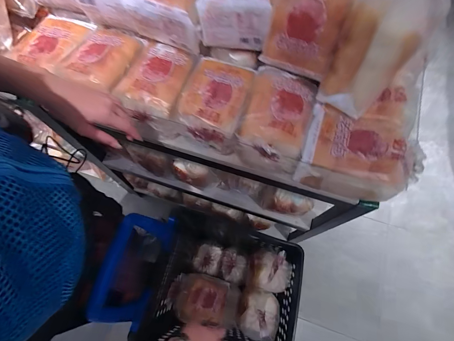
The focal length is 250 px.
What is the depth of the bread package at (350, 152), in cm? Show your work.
Endpoints: (306, 137), (423, 168)
Real size ≈ 25.0 cm
Size in pixels = sqrt((423 - 306)^2 + (168 - 137)^2) = 121 px
Depth = focal length * real size / size in pixels = 250 * 25.0 / 121 = 51.7 cm
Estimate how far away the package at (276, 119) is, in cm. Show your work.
Endpoints: (289, 73), (258, 169)
Real size ≈ 22.1 cm
Size in pixels = sqrt((289 - 258)^2 + (169 - 73)^2) = 101 px
Depth = focal length * real size / size in pixels = 250 * 22.1 / 101 = 54.7 cm
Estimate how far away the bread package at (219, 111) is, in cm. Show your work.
Endpoints: (225, 62), (201, 143)
Real size ≈ 19.2 cm
Size in pixels = sqrt((225 - 201)^2 + (143 - 62)^2) = 84 px
Depth = focal length * real size / size in pixels = 250 * 19.2 / 84 = 57.1 cm
